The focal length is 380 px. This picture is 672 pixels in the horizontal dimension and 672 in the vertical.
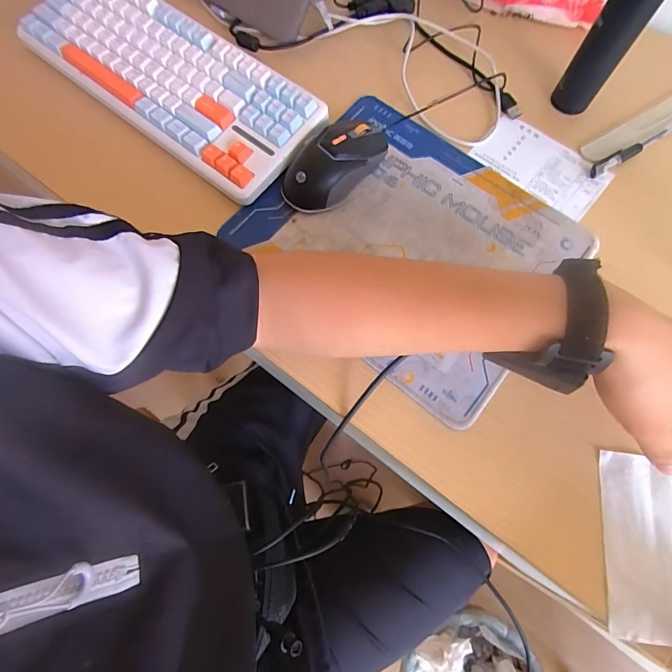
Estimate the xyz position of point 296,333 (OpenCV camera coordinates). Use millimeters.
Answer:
(-29, -2, 278)

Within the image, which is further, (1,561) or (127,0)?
(127,0)

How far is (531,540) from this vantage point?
291mm

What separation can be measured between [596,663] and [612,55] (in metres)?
1.257

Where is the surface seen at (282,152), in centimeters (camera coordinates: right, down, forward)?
(-5.4, -18.2, 37.8)

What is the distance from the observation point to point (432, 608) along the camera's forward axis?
0.430 meters

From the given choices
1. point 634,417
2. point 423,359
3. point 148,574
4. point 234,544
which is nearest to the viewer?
point 148,574

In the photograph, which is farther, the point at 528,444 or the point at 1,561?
the point at 528,444

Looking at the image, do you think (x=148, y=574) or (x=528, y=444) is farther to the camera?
(x=528, y=444)

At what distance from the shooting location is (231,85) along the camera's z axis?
394 millimetres

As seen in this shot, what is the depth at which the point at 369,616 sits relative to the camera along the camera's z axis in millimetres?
421

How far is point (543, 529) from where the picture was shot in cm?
29.3

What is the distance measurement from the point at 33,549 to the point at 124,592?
0.170ft

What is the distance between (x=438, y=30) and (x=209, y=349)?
46.3 cm

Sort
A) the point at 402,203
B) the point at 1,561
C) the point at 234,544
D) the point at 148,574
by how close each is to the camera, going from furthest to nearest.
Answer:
the point at 402,203 → the point at 234,544 → the point at 148,574 → the point at 1,561

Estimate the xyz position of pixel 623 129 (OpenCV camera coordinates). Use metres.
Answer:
(0.313, -0.225, 0.417)

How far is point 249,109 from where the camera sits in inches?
15.18

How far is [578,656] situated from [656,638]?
94.3 cm

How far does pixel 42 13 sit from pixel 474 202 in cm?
53.9

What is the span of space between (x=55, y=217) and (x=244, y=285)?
11.4 centimetres

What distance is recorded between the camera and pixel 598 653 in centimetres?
92.4

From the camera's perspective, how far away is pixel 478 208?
383 mm

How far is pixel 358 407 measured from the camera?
0.314 metres
